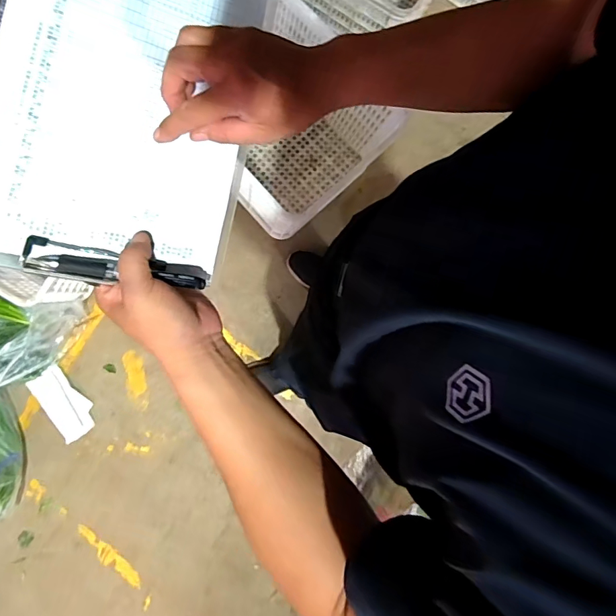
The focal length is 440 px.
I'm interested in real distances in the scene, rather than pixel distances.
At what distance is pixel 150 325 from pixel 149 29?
25.1 cm

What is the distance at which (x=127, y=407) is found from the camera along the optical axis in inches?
52.33

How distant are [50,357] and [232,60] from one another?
1.184 m

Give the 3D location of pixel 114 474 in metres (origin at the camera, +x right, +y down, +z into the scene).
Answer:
(-0.581, 0.477, 1.316)

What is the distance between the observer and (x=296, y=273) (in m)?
1.402

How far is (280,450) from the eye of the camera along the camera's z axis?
1.239ft

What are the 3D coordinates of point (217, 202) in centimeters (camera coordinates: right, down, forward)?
(-8.4, -9.9, 38.3)

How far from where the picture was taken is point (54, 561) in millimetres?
1304

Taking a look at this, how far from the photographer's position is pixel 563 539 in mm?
195

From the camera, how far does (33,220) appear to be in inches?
12.07

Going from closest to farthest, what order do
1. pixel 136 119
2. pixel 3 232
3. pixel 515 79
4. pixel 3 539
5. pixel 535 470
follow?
pixel 535 470
pixel 3 232
pixel 136 119
pixel 515 79
pixel 3 539

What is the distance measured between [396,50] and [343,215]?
1050mm

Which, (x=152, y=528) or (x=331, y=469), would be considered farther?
(x=152, y=528)

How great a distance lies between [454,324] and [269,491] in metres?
0.198

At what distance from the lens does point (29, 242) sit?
1.012 ft

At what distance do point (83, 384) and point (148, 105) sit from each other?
1192mm

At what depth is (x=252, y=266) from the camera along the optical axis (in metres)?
1.381

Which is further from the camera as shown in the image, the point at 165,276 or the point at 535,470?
the point at 165,276

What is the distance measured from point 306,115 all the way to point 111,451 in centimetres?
124.2

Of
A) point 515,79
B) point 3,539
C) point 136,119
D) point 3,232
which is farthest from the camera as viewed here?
point 3,539

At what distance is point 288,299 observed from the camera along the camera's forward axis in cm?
141.0

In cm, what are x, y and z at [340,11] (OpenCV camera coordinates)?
(9.7, -88.6, 119.1)

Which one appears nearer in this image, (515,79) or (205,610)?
(515,79)
